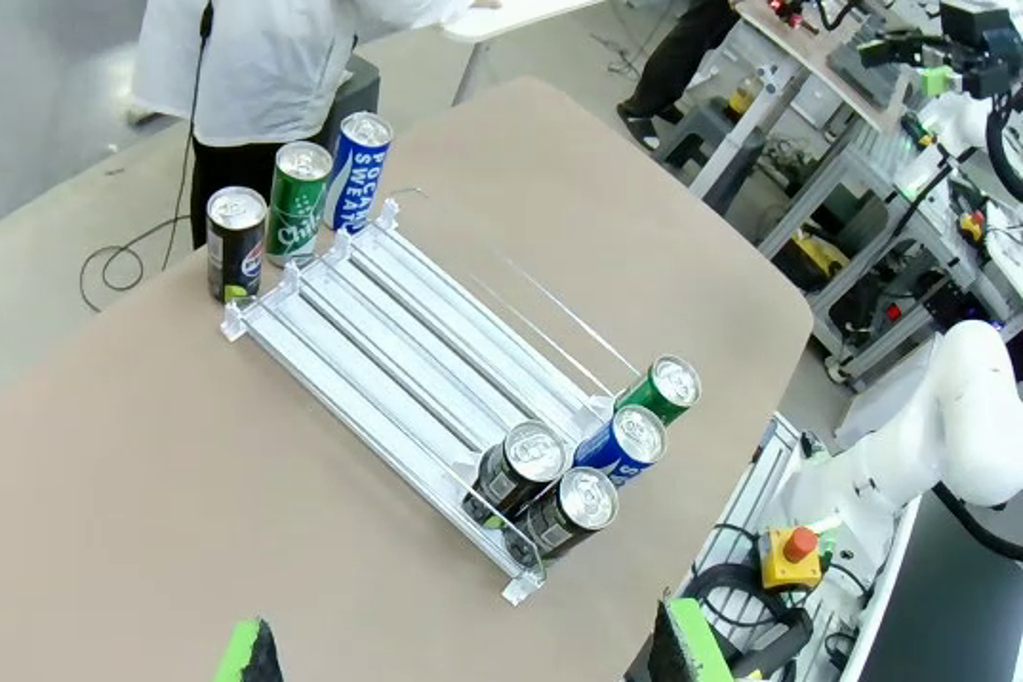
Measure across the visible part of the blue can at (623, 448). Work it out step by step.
True span ~ 4.5 cm
Edges: (605, 428), (642, 469)
Span in pixels = sqrt((642 - 605)**2 + (469 - 428)**2) = 55 px
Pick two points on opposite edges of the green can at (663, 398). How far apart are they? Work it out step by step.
True span ~ 4.5 cm
Edges: (642, 377), (679, 414)
Span in pixels = sqrt((679 - 642)**2 + (414 - 377)**2) = 52 px
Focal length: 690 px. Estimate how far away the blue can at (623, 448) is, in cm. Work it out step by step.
Distance = focal length * true span / span in pixels = 690 * 4.5 / 55 = 56.5 cm
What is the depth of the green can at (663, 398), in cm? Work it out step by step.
Distance = focal length * true span / span in pixels = 690 * 4.5 / 52 = 59.7 cm
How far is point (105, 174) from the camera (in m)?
1.774
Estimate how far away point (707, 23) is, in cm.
187.1
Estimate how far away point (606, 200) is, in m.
0.884
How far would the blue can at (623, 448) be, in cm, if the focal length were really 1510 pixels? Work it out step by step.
Distance = focal length * true span / span in pixels = 1510 * 4.5 / 55 = 123.5 cm
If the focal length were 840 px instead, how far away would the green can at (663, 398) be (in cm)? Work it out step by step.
Distance = focal length * true span / span in pixels = 840 * 4.5 / 52 = 72.7 cm
